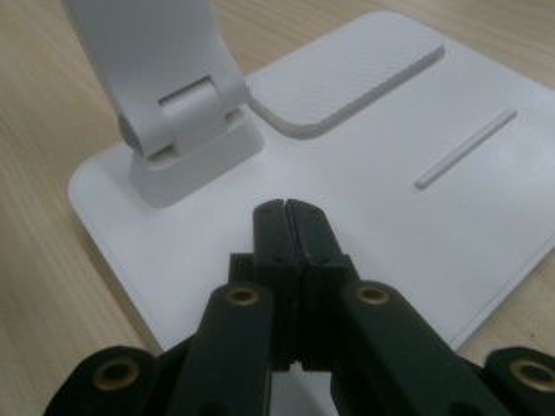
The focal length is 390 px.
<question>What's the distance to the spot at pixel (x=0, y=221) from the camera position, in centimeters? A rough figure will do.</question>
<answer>14 cm</answer>
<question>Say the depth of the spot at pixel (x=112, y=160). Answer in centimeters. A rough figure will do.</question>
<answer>14 cm</answer>
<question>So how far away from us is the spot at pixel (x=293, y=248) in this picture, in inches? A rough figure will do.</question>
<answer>3 in</answer>
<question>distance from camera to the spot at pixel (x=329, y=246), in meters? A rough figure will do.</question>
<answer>0.08 m</answer>
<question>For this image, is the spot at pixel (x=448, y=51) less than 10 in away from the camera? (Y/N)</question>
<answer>Y</answer>
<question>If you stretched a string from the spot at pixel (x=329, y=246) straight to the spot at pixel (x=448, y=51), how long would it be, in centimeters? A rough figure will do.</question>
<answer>13 cm</answer>
